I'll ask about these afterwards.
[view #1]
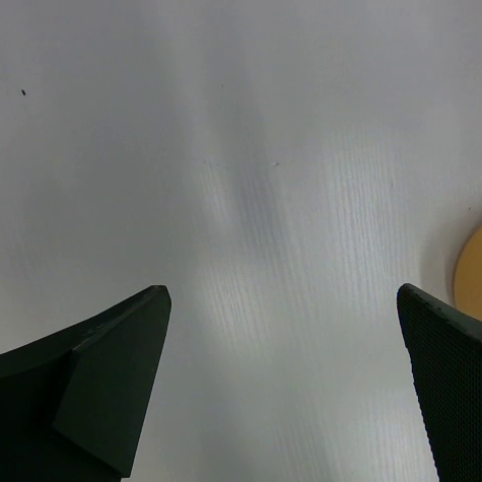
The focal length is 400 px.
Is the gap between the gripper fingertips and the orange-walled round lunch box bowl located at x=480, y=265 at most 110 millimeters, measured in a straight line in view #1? No.
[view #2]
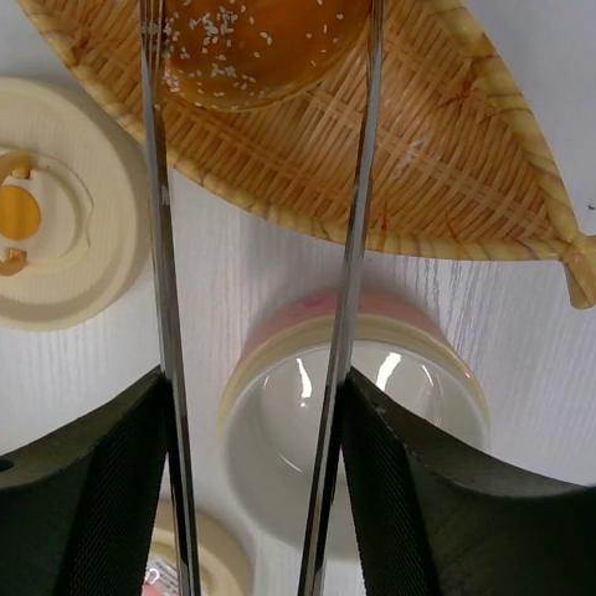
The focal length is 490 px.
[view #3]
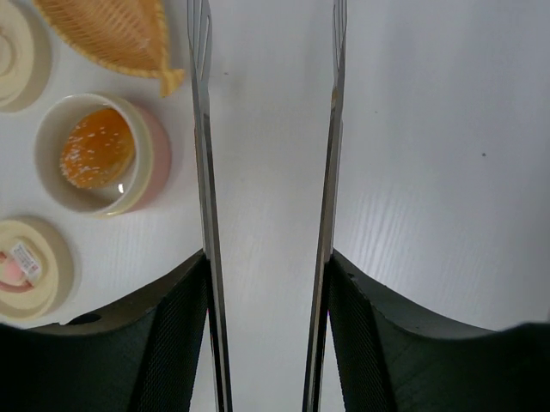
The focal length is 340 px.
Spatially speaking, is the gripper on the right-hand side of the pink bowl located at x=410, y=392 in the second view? No.
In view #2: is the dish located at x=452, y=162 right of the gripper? Yes.
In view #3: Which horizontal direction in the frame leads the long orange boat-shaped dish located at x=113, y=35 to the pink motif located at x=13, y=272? Left.
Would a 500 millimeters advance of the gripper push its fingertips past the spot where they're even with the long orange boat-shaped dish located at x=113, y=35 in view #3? Yes.
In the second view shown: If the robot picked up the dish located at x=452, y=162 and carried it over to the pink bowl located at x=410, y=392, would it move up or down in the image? Down.
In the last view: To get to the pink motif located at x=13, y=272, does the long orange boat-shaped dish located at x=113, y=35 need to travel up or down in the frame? Down.
